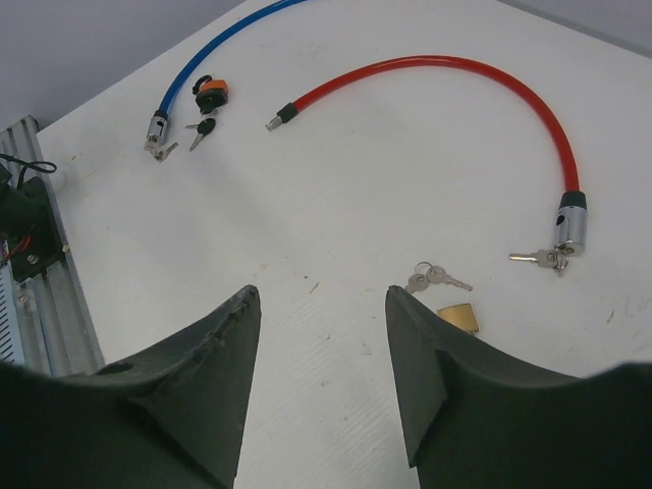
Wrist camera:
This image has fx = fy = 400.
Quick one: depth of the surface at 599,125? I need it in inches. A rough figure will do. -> 17 inches.
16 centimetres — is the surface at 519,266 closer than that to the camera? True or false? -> False.
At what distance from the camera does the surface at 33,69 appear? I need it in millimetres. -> 727 millimetres.
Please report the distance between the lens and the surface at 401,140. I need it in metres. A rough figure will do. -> 0.49 metres.
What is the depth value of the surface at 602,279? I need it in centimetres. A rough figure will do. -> 34 centimetres.
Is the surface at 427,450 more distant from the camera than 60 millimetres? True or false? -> True.
